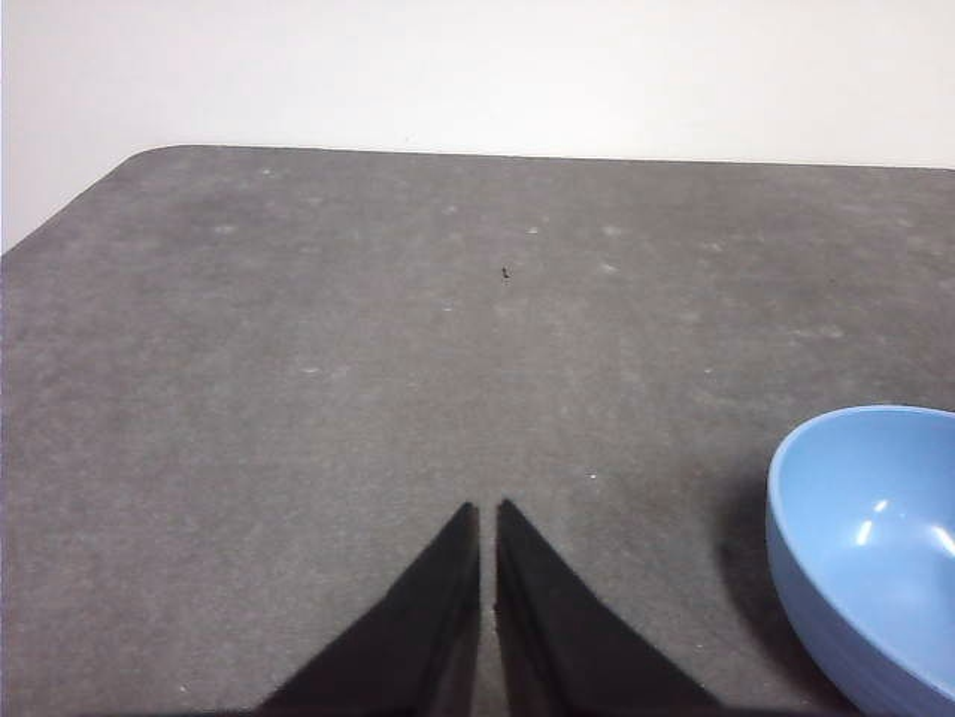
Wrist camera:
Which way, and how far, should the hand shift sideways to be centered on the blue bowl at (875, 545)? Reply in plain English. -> From here, 0.149 metres right.
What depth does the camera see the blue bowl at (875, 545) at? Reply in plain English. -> Close to 0.265 metres.
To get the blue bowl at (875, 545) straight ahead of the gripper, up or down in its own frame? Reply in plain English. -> You'd move down.
